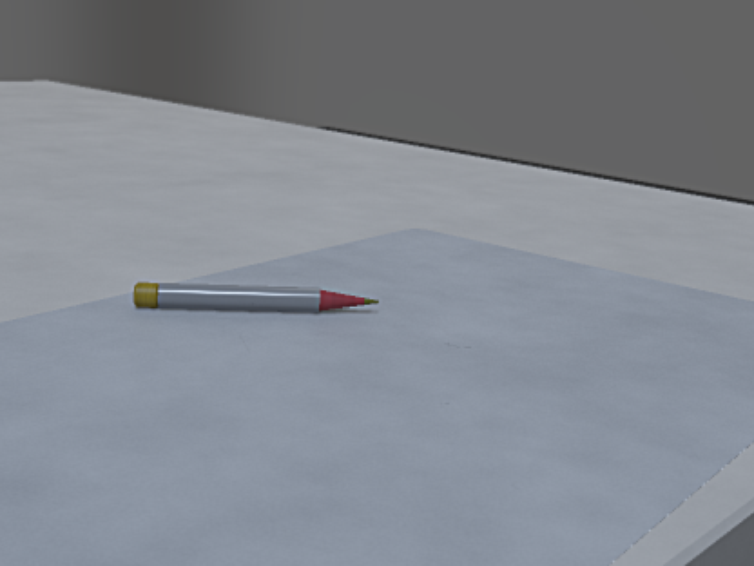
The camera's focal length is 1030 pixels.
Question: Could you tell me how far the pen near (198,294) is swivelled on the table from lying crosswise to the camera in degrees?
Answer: 4

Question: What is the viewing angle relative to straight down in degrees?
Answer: 74

